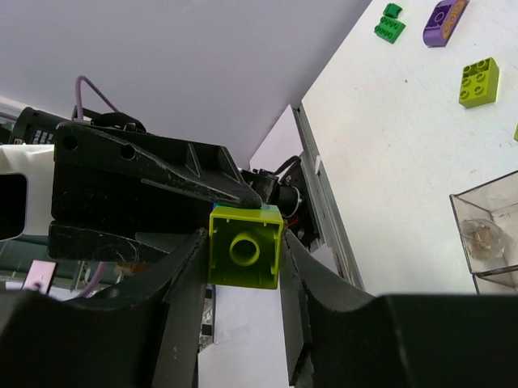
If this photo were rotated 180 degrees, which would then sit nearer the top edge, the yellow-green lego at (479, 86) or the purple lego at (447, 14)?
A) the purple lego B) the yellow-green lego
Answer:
B) the yellow-green lego
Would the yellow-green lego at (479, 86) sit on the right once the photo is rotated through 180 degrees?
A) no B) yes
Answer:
A) no
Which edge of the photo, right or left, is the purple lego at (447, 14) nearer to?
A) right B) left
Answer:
A) right
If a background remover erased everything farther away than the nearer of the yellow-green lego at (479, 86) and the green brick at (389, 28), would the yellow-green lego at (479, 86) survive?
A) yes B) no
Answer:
A) yes
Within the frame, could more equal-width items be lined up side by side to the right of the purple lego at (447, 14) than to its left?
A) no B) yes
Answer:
A) no
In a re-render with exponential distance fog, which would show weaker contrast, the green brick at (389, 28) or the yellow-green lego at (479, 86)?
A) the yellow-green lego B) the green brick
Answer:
B) the green brick
